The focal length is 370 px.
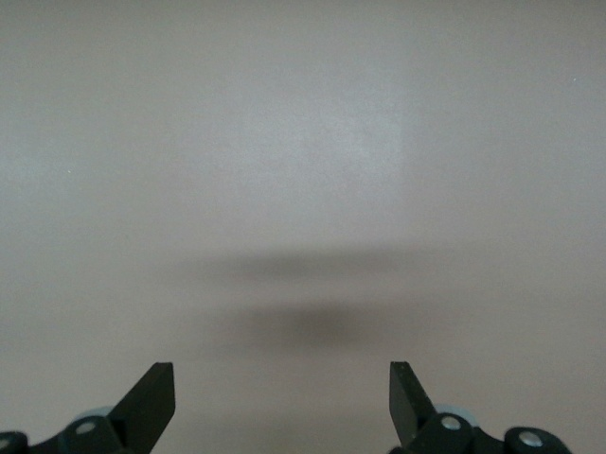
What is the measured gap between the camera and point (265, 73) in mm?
402

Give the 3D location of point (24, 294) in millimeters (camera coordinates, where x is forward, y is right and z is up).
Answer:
(434, -337, -76)

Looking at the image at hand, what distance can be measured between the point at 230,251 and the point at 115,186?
0.151 m

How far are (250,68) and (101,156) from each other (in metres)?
0.197

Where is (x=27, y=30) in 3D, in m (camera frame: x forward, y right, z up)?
(0.406, -0.309, 0.223)

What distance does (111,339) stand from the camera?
43.6cm

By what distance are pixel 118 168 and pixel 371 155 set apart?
0.942 ft

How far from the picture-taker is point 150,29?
1.317ft

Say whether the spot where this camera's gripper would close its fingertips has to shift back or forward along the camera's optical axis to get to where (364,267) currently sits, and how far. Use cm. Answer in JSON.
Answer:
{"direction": "forward", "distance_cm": 25.3}

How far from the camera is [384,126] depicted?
40.3 centimetres

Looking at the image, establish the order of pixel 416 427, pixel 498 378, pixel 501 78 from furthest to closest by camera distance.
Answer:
pixel 498 378 → pixel 501 78 → pixel 416 427

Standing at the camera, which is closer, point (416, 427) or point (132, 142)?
point (416, 427)

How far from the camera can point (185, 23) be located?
0.399 meters

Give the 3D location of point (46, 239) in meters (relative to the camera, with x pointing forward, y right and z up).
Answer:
(0.427, -0.304, -0.010)

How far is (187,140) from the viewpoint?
16.20 inches

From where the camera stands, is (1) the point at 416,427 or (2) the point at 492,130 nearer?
(1) the point at 416,427

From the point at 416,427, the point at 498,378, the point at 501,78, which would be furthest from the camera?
the point at 498,378

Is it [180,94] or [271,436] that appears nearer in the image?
[180,94]

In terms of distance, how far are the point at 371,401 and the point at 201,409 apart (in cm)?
20.4

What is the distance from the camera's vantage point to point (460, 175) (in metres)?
0.405

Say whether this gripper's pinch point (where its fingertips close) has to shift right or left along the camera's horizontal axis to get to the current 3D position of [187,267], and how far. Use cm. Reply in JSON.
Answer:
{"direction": "left", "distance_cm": 12.8}

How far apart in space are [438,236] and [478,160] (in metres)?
0.095

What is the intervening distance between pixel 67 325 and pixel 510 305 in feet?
1.708

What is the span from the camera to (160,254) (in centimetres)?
42.5

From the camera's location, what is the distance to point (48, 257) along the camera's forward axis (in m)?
0.429

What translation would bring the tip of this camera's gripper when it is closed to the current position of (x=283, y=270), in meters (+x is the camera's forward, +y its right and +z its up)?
(0.257, -0.015, 0.018)

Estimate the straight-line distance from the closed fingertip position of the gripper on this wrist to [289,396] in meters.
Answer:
0.302
